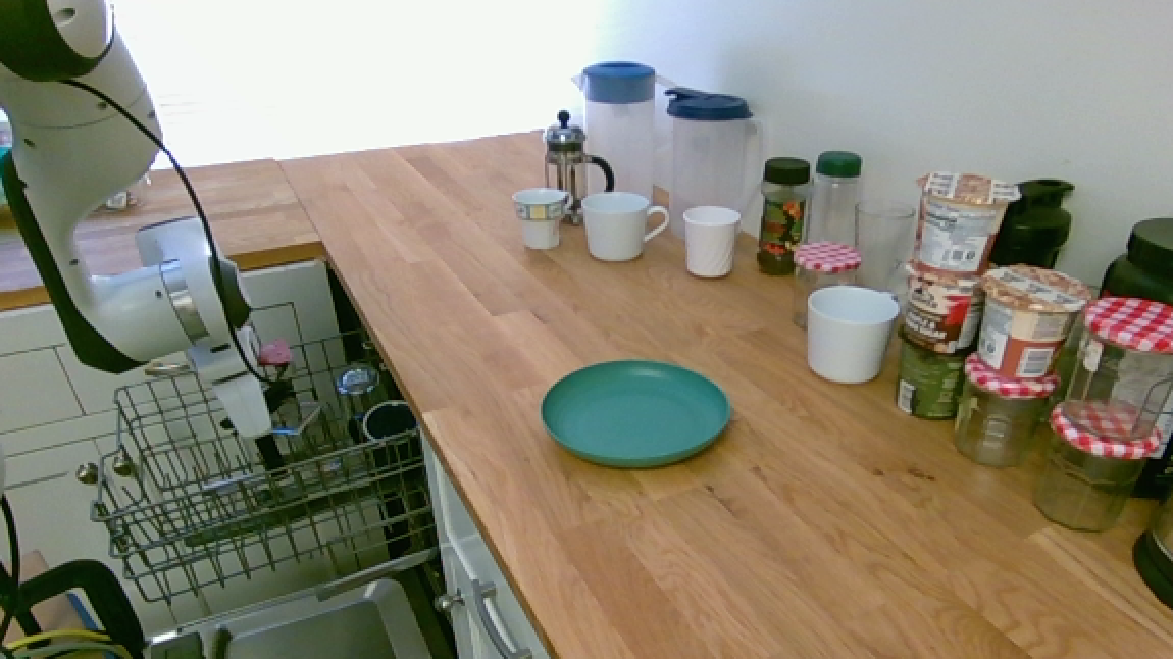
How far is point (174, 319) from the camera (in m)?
0.837
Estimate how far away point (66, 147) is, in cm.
65.3
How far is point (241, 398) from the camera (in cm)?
93.4
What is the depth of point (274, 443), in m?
1.049
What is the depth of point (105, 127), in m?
0.652
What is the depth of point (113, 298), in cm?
81.5
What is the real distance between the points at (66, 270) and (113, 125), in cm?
17.7
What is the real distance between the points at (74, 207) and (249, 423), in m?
0.313
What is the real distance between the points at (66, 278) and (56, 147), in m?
0.153
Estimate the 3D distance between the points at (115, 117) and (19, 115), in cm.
7.3
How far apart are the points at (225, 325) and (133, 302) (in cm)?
8.8
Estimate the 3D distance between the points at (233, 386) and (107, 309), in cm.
15.7
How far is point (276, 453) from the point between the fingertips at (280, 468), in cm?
3.2
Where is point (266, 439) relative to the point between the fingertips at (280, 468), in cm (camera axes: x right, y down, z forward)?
0.0, -4.0, -4.1
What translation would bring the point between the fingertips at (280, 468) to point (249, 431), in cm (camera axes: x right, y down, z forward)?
2.3, -5.2, -13.3
